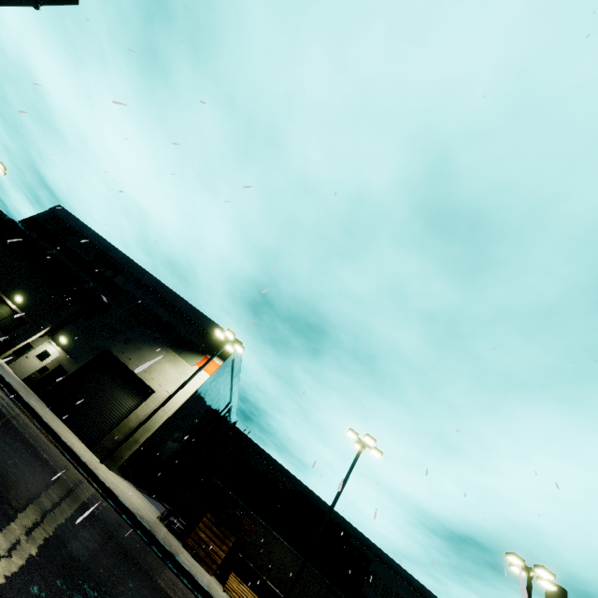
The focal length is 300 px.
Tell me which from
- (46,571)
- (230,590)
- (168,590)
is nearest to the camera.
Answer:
(46,571)

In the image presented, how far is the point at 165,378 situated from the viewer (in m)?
20.8

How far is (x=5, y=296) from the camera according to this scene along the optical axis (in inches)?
874

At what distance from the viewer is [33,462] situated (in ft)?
25.7

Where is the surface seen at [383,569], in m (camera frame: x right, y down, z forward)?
(9.62, 30.79, 34.03)

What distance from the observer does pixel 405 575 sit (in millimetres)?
33938

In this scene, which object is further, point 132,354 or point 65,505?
point 132,354

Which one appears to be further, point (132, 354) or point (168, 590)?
point (132, 354)

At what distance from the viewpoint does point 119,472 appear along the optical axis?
17594 millimetres

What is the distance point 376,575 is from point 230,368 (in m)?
30.4

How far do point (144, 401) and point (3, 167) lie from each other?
27.3m

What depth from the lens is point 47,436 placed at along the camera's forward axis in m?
11.8

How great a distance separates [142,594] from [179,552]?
776cm

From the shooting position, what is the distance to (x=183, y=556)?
1251cm

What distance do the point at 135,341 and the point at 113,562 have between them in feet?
57.9

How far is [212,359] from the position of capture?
66.9 ft

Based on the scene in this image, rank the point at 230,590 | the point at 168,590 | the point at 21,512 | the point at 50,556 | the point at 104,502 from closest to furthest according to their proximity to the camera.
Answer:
1. the point at 50,556
2. the point at 21,512
3. the point at 168,590
4. the point at 104,502
5. the point at 230,590

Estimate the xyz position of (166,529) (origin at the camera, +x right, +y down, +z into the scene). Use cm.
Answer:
(-678, 1181, 1534)

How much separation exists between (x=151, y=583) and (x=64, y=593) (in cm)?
458

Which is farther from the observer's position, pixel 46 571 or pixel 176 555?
pixel 176 555

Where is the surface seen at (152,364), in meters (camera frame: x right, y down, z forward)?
(-10.37, 4.67, 21.20)

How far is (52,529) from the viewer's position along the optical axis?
5.45 m

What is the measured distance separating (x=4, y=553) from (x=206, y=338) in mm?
19818
